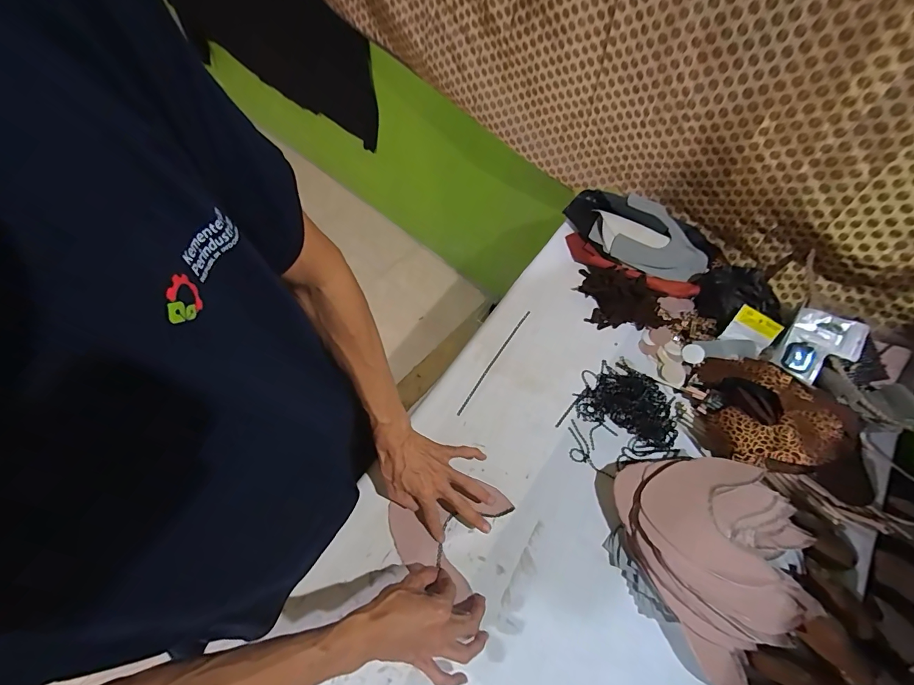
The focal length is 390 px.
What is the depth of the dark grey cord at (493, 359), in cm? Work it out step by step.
Edge pixels: (527, 311), (456, 415)
True span: about 22.2 cm
Span in pixels = sqrt((527 - 456)^2 + (415 - 311)^2) = 126 px
Distance from the camera = focal length * true span / span in pixels = 390 * 22.2 / 126 = 68.7 cm
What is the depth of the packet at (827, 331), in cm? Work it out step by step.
Edge pixels: (792, 322), (864, 344)
True span: about 12.9 cm
Span in pixels = sqrt((864 - 792)^2 + (344 - 322)^2) = 75 px
Distance from the camera = focal length * true span / span in pixels = 390 * 12.9 / 75 = 67.1 cm
